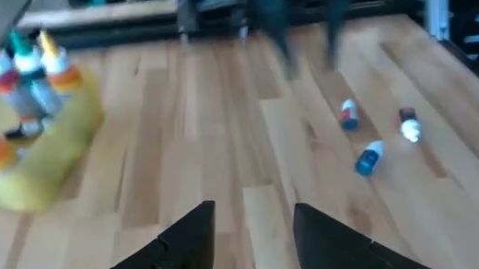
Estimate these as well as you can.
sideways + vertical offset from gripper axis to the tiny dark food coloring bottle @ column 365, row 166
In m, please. Move 0.129 metres to the right and 0.053 metres down.
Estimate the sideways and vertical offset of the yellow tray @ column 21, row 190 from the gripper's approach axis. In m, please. The sideways and vertical offset from the gripper's axis to the yellow tray @ column 21, row 190 is 0.216 metres to the left and 0.065 metres down.
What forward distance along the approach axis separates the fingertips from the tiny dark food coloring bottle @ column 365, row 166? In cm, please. I'd say 20.1 centimetres.
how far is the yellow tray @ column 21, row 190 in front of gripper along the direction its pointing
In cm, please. Around 16.5 centimetres to go.
